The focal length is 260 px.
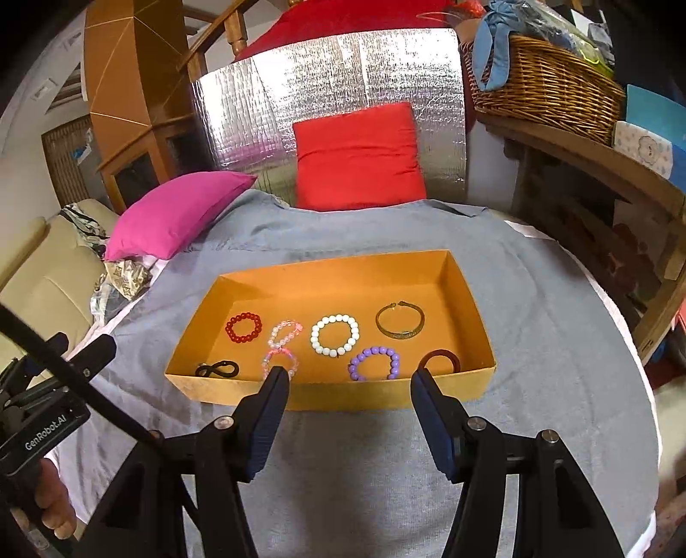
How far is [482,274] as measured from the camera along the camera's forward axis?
38.8 centimetres

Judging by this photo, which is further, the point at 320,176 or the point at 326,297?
the point at 320,176

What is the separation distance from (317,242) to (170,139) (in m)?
0.79

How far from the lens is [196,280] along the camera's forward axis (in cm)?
52.0

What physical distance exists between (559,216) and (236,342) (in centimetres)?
100.7

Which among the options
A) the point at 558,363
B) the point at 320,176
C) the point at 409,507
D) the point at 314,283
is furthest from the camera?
the point at 320,176

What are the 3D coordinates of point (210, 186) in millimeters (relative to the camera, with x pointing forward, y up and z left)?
(574, 304, 357)

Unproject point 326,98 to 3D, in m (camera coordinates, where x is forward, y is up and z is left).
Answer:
(0.706, 0.703, 0.070)

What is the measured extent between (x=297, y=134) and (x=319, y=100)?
15.3 centimetres

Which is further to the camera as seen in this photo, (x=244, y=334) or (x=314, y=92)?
(x=314, y=92)

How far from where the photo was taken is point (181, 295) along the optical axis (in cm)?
49.2

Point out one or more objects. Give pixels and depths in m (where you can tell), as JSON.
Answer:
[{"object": "dark brown ring", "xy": [440, 361]}, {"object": "red bead bracelet", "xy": [243, 327]}, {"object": "cloth", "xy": [536, 344], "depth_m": 0.274}, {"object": "white bead bracelet", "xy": [335, 335]}, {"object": "dull gold bangle", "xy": [400, 320]}, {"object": "box", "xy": [467, 296], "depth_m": 0.284}]

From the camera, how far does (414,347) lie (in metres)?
0.31

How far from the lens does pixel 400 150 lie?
70.2cm

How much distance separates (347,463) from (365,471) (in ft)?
0.06

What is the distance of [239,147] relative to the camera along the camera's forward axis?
83.9 cm

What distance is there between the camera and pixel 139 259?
1.942ft

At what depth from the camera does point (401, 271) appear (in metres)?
0.38
